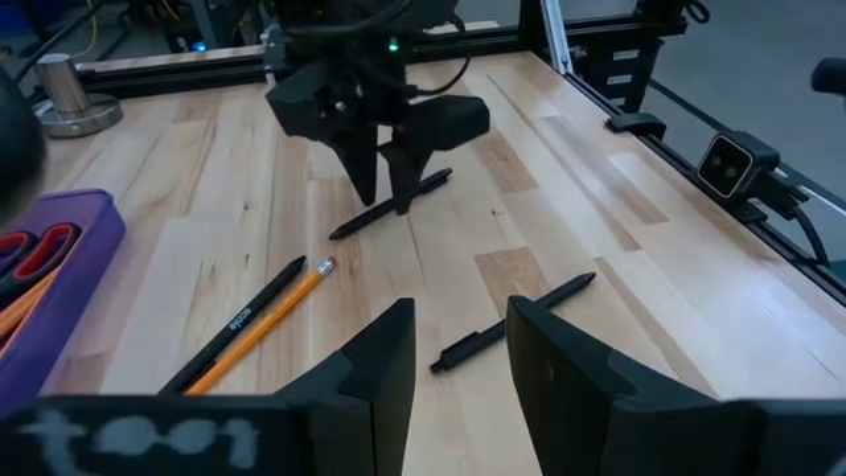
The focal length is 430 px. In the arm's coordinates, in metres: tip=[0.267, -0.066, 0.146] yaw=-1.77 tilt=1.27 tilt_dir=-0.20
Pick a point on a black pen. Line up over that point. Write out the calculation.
Black pen: pixel (477, 341)
Where the gripper would land: below the image
Offset right in the image ≈ 0.020 m
Offset up in the image ≈ 0.105 m
Image right, in the arm's axes = (cos(yaw), sin(yaw)) = (cos(-1.77), sin(-1.77)) = (-0.198, -0.980)
Image up, in the arm's axes = (-sin(yaw), cos(yaw)) = (0.980, -0.198)
Move = offset right × image right + offset up × image up = 0.020 × (-0.198, -0.980) + 0.105 × (0.980, -0.198) = (0.099, -0.040) m
Goal = tip + move = (0.267, -0.066) + (0.099, -0.040) = (0.366, -0.106) m
Length of the move = √(0.099² + (-0.040)²) = 0.107 m
Already lined up (within 0.02 m)? 0.107 ≥ 0.02, so no
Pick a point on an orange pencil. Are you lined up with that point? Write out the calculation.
Orange pencil: pixel (245, 344)
Where the gripper would land: below the image
Offset right in the image ≈ -0.134 m
Offset up in the image ≈ 0.109 m
Image right, in the arm's axes = (cos(yaw), sin(yaw)) = (cos(-1.77), sin(-1.77)) = (-0.198, -0.980)
Image up, in the arm's axes = (-sin(yaw), cos(yaw)) = (0.980, -0.198)
Move = offset right × image right + offset up × image up = -0.134 × (-0.198, -0.980) + 0.109 × (0.980, -0.198) = (0.133, 0.110) m
Goal = tip + move = (0.267, -0.066) + (0.133, 0.110) = (0.400, 0.044) m
Length of the move = √(0.133² + 0.110²) = 0.173 m
Lined up (within 0.02 m)? 0.173 ≥ 0.02, so no
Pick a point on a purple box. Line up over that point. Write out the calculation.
Purple box: pixel (83, 206)
Where the gripper would land: below the image
Offset right in the image ≈ -0.310 m
Offset up in the image ≈ 0.236 m
Image right, in the arm's axes = (cos(yaw), sin(yaw)) = (cos(-1.77), sin(-1.77)) = (-0.198, -0.980)
Image up, in the arm's axes = (-sin(yaw), cos(yaw)) = (0.980, -0.198)
Move = offset right × image right + offset up × image up = -0.310 × (-0.198, -0.980) + 0.236 × (0.980, -0.198) = (0.293, 0.257) m
Goal = tip + move = (0.267, -0.066) + (0.293, 0.257) = (0.560, 0.191) m
Length of the move = √(0.293² + 0.257²) = 0.390 m
Already lined up (within 0.02 m)? 0.390 ≥ 0.02, so no
